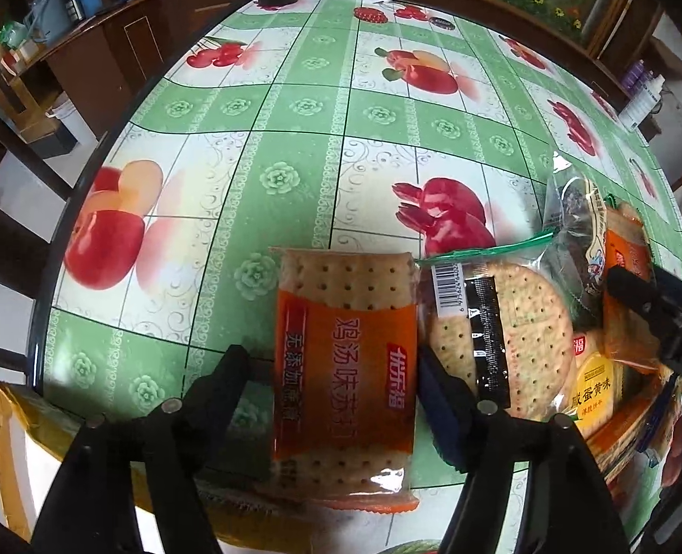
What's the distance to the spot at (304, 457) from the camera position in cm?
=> 9.0 cm
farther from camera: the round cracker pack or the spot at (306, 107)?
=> the spot at (306, 107)
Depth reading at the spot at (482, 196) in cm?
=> 15.8 cm
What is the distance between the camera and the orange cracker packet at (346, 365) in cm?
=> 10.1 cm
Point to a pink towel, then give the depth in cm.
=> pink towel not found
